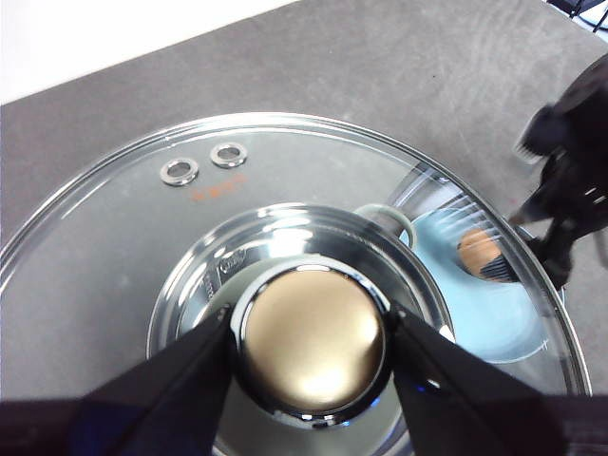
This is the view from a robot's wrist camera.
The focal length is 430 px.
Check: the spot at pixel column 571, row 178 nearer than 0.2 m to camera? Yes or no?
No

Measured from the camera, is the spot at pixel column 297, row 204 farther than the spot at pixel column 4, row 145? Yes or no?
No

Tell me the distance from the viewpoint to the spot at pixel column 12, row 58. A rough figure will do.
About 0.58 m from the camera.

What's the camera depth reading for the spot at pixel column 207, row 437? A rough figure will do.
Maybe 0.11 m.

